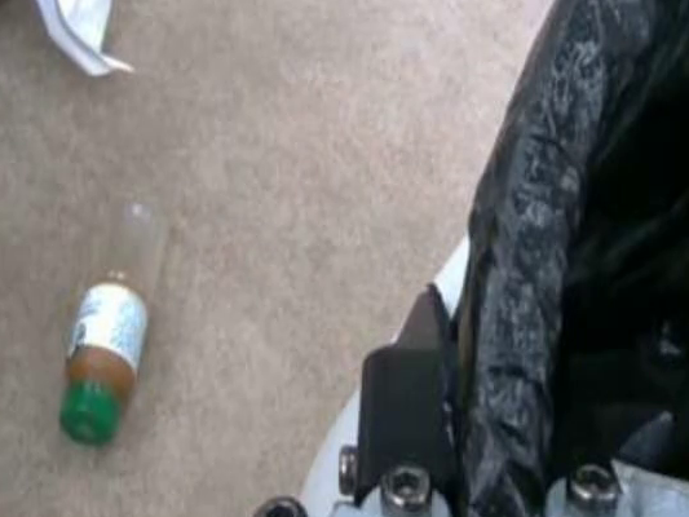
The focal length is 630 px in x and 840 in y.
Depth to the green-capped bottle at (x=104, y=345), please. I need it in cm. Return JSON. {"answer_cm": 48.7}
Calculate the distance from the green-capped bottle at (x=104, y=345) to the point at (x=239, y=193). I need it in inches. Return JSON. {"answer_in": 9.1}
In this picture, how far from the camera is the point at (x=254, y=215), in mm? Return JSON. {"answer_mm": 675}
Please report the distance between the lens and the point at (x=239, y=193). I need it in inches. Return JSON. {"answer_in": 26.9}
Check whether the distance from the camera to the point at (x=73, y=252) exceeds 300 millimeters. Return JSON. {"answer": true}
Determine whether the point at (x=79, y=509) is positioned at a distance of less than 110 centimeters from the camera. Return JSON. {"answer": true}
